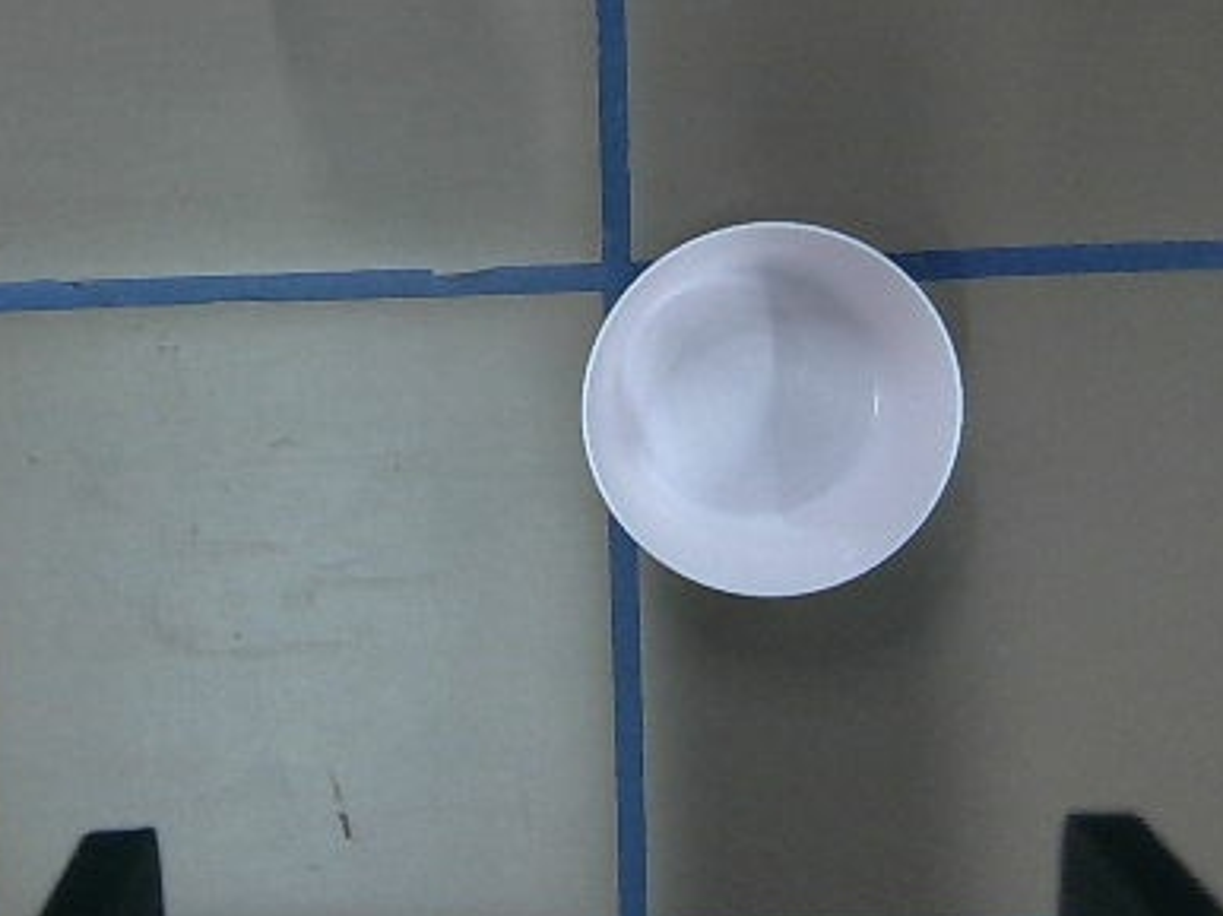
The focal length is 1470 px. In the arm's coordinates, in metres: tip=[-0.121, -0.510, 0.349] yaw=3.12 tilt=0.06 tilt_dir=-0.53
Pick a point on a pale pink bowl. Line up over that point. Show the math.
Pale pink bowl: at (771, 407)
Spot straight below the gripper: (576, 413)
Offset right in the picture ≈ 0.067 m
Offset up in the picture ≈ 0.002 m
Picture right, in the arm's axes = (cos(yaw), sin(yaw)) = (cos(3.12), sin(3.12)) = (-1.000, 0.022)
Picture up, in the arm's axes = (-sin(yaw), cos(yaw)) = (-0.022, -1.000)
Move = offset right × picture right + offset up × picture up = 0.067 × (-1.000, 0.022) + 0.002 × (-0.022, -1.000) = (-0.067, -0.001) m
Target = tip + move = (-0.121, -0.510) + (-0.067, -0.001) = (-0.188, -0.511) m
Distance to move = √((-0.067)² + (-0.001)²) = 0.067 m
Lined up before the move (within 0.02 m)? 0.067 ≥ 0.02, so no
